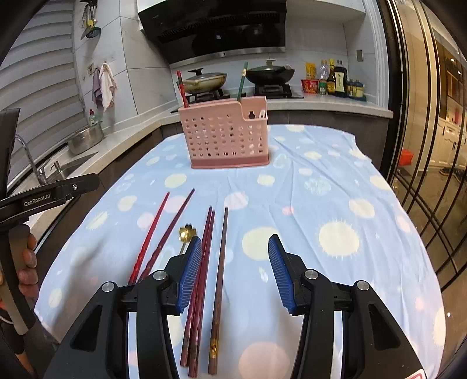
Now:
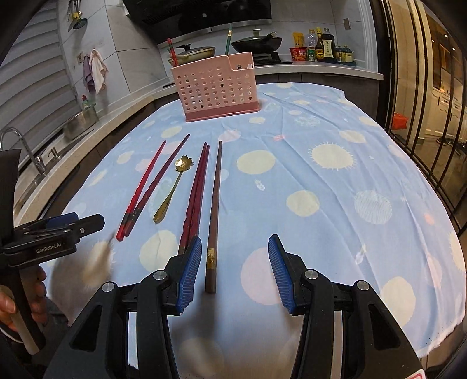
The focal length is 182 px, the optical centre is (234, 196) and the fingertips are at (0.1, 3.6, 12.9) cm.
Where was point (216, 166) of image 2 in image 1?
[220, 243]
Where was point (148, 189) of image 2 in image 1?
[151, 257]
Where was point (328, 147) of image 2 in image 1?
[336, 226]
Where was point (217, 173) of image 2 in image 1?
[222, 252]
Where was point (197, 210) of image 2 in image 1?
[201, 298]
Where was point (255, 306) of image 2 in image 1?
out of view
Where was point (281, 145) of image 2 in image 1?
[289, 222]
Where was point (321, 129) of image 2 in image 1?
[331, 198]
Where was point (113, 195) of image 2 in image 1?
[115, 250]
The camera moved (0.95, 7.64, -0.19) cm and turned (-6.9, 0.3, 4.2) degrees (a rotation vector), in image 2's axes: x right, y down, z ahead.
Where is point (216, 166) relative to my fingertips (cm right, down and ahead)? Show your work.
Same point in image 1: (220, 243)
Lens distortion: small
Corrected for the turn = (220, 243) rotated by (6.9, -0.3, -4.2) degrees = (222, 221)
Parallax in y = 221 - 166 = 55 px
Pixels from centre = 221 - 196 = 25 px
Depth = (focal length * move down - pixels from centre * move ahead) / parallax = (182 * 7.64 - 25 * (-0.19)) / 55 = (1390.48 - (-4.75)) / 55 = 1395.23 / 55 = 25.4 cm
Right of the camera = (x - centre x) * depth / focal length = (216 - 234) * 25.4 / 182 = -2.5 cm
Down from the camera = (y - centre y) * depth / focal length = (166 - 196) * 25.4 / 182 = -4.2 cm
From the fingertips = (right, down, depth) - fingertips = (-2.5, -4.2, 25.4) - (0.1, 3.6, 12.9) = (-2.6, -7.8, 12.5) cm
Would closing now pinch that exact spot? no
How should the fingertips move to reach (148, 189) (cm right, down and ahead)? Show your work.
Same point in image 1: (151, 257)
Lens distortion: too large to triangulate
Estimated depth ~ 23.7 cm
Right of the camera ~ -12.3 cm
Down from the camera ~ -1.0 cm
From the fingertips = (right, down, depth) - fingertips = (-12.3, -1.0, 23.7) - (0.1, 3.6, 12.9) = (-12.4, -4.6, 10.8) cm
Would closing now pinch that exact spot? no
